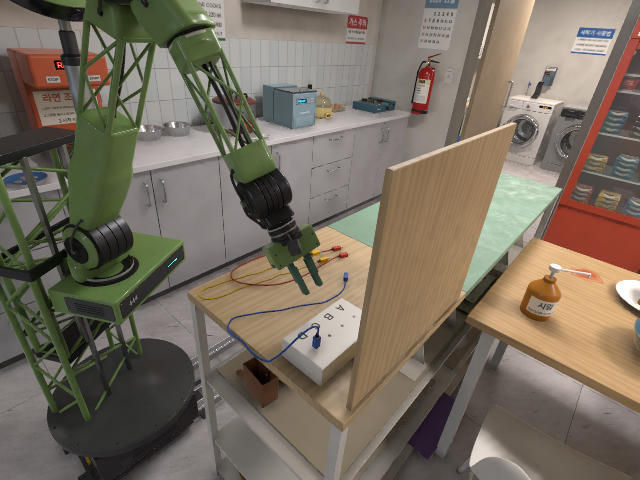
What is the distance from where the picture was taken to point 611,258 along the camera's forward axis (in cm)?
256.5

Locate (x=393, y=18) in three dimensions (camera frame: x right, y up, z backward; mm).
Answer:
(687, 2069, -3387)

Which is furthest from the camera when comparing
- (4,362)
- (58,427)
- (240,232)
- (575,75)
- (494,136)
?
(575,75)

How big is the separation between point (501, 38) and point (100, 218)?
3.606m

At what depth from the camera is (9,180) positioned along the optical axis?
4.849 ft

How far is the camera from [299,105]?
2522 mm

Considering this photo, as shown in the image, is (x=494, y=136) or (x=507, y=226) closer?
(x=494, y=136)

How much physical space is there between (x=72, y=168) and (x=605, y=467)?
1.636 m

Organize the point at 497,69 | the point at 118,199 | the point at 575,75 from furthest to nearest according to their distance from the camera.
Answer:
the point at 575,75 > the point at 497,69 > the point at 118,199

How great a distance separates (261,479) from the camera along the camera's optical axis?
115.8 cm

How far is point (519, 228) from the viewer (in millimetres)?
1413

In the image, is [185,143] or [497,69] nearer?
[185,143]

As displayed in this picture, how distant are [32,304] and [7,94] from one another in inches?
39.13

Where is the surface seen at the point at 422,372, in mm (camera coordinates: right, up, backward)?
(331, -428, -1172)

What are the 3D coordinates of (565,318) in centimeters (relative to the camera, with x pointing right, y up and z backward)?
(77.6, -24.8, -114.6)

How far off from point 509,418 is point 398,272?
0.892m

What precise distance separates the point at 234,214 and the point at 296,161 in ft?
1.966

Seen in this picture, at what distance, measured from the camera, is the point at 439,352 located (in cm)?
125.3

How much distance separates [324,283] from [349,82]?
9.775 feet

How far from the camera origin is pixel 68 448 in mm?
1169

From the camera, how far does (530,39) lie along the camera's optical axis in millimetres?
5173

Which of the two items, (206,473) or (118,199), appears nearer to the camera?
(118,199)

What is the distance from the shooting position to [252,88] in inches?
106.34
